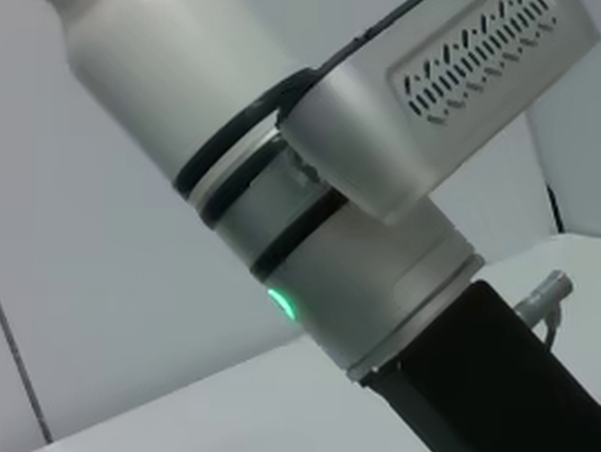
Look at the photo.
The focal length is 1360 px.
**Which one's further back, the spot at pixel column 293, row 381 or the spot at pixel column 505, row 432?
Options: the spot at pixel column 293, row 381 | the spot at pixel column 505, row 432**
the spot at pixel column 293, row 381

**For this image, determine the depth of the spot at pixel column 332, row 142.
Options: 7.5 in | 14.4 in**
14.4 in

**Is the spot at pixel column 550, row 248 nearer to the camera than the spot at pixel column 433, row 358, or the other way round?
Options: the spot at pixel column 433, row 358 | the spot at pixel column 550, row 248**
the spot at pixel column 433, row 358

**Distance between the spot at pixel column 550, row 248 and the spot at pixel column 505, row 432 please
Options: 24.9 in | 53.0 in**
24.9 in

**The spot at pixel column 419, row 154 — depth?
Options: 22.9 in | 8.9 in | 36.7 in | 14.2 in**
14.2 in

